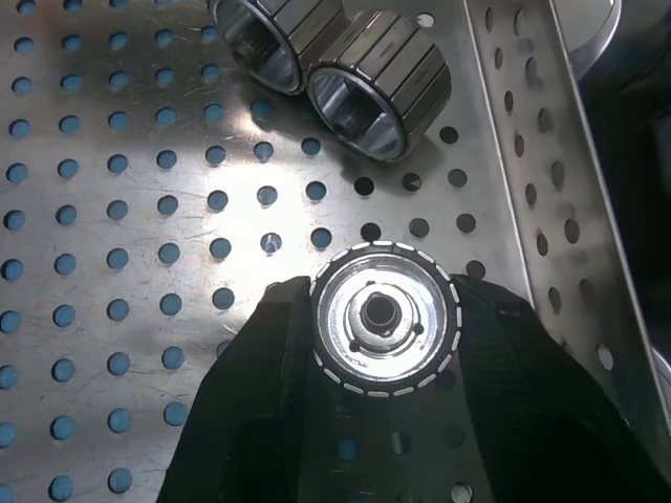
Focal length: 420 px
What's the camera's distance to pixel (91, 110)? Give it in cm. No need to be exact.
13 cm.
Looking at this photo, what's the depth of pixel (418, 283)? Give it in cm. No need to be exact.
10 cm.
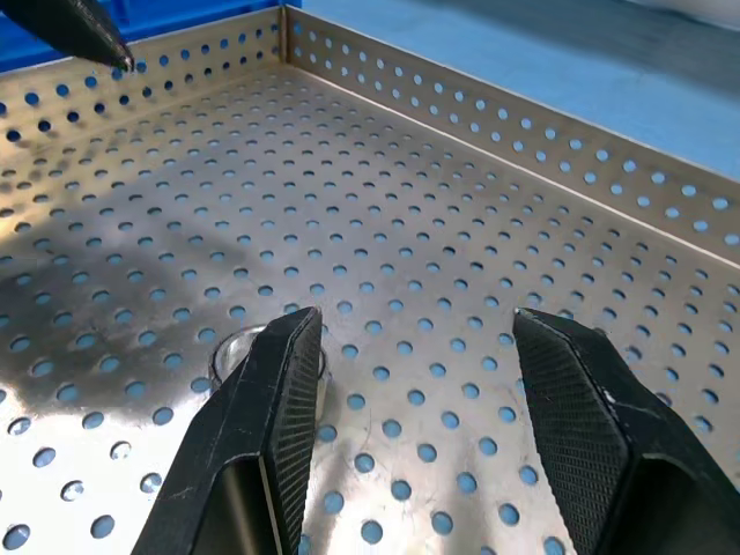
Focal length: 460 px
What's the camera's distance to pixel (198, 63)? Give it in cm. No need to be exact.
28 cm.
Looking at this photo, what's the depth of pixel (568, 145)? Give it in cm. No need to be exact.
25 cm.
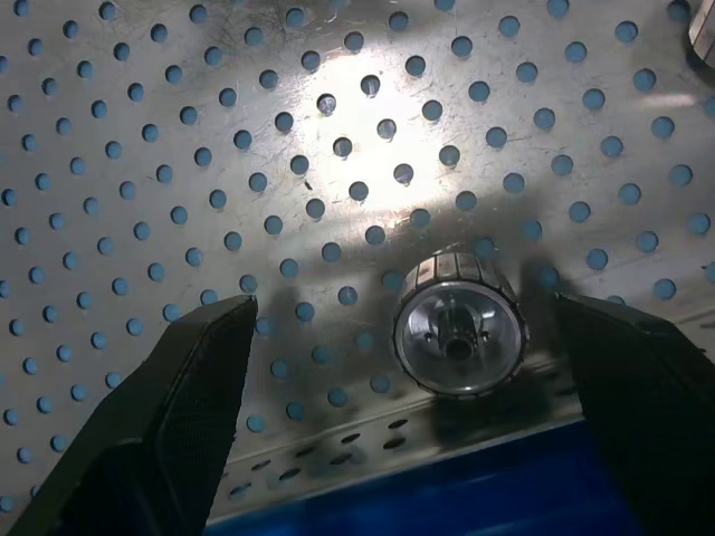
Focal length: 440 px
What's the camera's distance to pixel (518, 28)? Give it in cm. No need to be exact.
13 cm.
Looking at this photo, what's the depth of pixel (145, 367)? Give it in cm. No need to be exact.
7 cm.
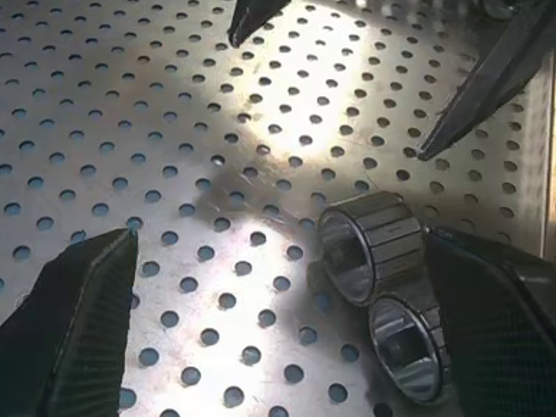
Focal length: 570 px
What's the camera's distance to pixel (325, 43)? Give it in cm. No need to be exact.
31 cm.
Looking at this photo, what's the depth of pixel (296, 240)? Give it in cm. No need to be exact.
22 cm.
